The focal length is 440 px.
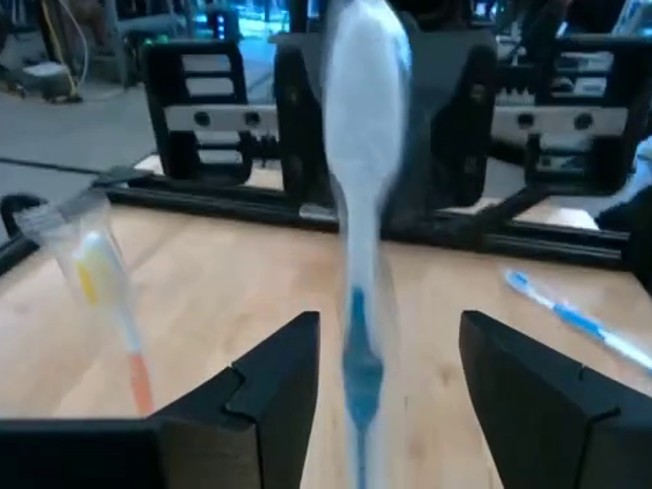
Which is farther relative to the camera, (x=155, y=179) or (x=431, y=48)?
(x=155, y=179)

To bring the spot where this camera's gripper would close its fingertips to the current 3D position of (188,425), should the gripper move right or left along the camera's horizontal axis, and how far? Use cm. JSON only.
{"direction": "left", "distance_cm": 2.8}

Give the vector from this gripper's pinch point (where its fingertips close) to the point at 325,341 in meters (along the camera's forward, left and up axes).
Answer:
(0.307, 0.016, -0.071)

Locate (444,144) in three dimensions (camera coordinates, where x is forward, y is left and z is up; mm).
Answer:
(147, -40, 34)

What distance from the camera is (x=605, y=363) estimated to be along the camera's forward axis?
16.05 inches

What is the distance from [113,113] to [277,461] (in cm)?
407.4

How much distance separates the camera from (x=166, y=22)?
15.084ft

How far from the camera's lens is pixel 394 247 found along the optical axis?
0.566 meters

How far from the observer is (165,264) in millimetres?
507

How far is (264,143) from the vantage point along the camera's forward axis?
17.9 centimetres

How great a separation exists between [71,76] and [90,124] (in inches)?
36.13

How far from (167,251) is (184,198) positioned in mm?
103

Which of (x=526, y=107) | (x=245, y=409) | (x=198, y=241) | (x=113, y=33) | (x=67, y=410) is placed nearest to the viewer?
(x=245, y=409)

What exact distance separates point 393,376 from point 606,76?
0.293 metres

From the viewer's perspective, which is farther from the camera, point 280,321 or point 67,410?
point 280,321

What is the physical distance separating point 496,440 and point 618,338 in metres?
0.435

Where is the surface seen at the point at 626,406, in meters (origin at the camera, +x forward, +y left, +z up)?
(0.059, -0.042, -0.023)

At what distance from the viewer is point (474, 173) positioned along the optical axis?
0.491 ft

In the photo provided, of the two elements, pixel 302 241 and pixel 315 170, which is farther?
pixel 302 241

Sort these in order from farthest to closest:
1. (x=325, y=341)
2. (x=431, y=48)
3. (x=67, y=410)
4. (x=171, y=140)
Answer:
1. (x=325, y=341)
2. (x=67, y=410)
3. (x=171, y=140)
4. (x=431, y=48)

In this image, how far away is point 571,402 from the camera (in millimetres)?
61

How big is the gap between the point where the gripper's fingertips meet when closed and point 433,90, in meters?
0.074

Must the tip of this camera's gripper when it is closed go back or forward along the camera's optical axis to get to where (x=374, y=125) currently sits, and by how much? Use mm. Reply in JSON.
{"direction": "back", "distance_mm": 22}

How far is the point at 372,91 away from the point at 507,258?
0.524 metres

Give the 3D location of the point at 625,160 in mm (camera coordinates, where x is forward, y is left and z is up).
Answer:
(154, -109, 31)

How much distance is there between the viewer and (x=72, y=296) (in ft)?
1.476

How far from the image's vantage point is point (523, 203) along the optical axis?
539 millimetres
